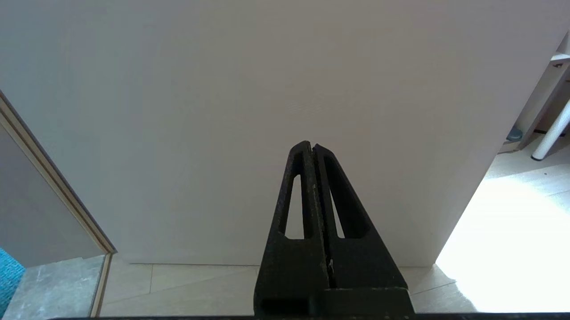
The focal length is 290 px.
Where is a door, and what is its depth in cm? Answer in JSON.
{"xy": [267, 89], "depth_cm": 48.4}
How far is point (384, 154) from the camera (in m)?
0.572
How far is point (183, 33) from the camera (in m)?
0.427
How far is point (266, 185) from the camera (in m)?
0.634
